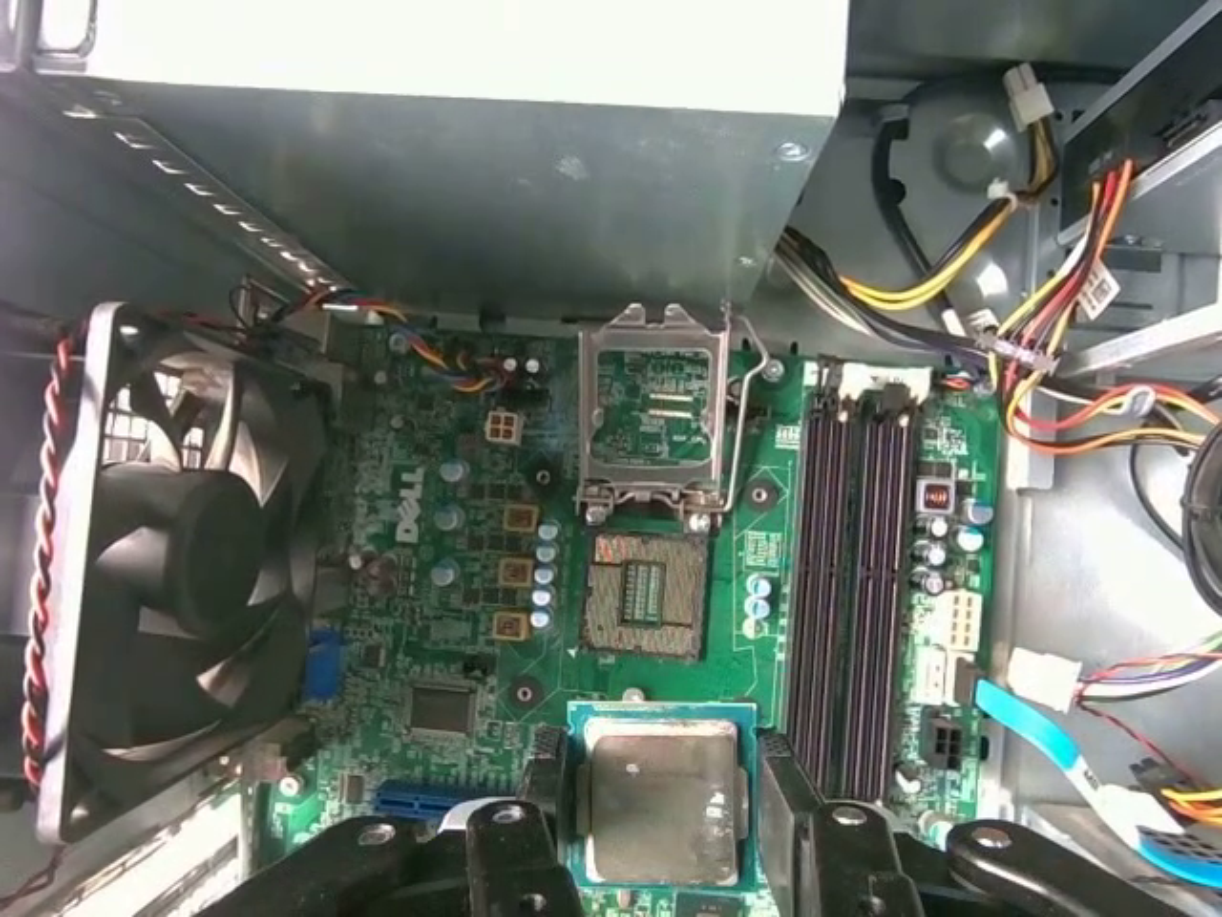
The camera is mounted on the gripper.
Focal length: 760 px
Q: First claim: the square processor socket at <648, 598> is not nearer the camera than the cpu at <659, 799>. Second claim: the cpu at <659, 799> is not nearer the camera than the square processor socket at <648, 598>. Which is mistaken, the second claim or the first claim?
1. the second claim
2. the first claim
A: 1. the second claim
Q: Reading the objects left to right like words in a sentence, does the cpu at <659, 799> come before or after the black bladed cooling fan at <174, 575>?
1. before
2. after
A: 2. after
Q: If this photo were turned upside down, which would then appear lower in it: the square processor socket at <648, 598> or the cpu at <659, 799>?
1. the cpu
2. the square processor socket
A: 2. the square processor socket
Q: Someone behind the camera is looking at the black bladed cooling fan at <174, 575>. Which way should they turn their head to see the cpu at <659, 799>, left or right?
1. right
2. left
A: 1. right
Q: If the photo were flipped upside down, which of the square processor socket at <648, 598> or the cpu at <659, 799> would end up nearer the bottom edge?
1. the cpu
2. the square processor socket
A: 2. the square processor socket
